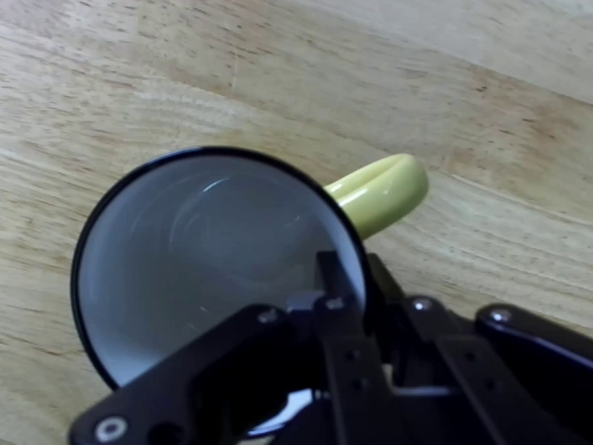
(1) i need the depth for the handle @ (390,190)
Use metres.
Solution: 0.181 m.
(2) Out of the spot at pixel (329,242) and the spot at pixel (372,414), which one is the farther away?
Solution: The spot at pixel (329,242).
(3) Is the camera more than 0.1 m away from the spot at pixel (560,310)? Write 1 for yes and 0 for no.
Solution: 1
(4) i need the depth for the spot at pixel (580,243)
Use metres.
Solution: 0.245 m.
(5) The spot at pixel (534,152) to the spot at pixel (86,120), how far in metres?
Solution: 0.216 m.
